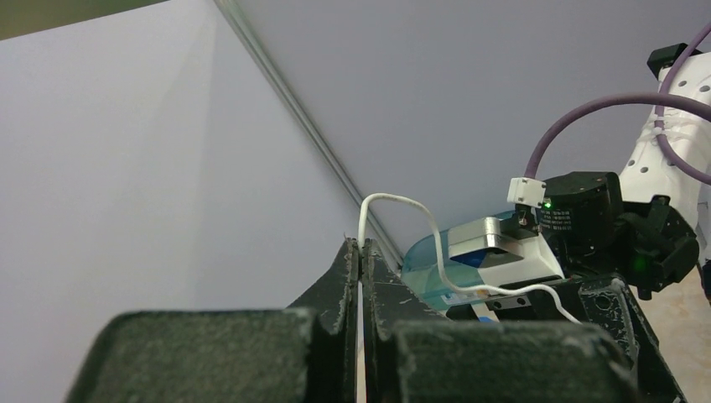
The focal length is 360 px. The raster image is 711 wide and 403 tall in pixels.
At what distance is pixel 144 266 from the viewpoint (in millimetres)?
650

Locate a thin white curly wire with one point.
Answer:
(439, 253)

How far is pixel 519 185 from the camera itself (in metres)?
0.291

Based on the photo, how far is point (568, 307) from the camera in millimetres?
232

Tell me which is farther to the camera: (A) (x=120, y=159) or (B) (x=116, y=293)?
(A) (x=120, y=159)

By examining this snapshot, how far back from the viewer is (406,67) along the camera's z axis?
842mm

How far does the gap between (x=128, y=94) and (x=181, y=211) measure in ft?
0.811

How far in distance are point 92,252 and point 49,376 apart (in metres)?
0.186

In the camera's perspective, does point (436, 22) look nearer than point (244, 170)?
Yes

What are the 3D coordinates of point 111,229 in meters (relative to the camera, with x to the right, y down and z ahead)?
(-0.435, 0.049, 0.625)

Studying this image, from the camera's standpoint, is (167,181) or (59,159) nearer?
(59,159)

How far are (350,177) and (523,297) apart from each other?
2.836ft

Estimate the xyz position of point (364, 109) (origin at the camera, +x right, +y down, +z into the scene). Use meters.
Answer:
(0.007, -0.241, 0.950)

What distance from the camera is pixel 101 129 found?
2.124ft

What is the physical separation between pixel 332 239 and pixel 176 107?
504mm

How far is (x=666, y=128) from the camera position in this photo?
35.6 cm

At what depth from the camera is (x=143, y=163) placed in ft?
2.265

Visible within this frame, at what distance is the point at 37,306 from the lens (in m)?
0.530
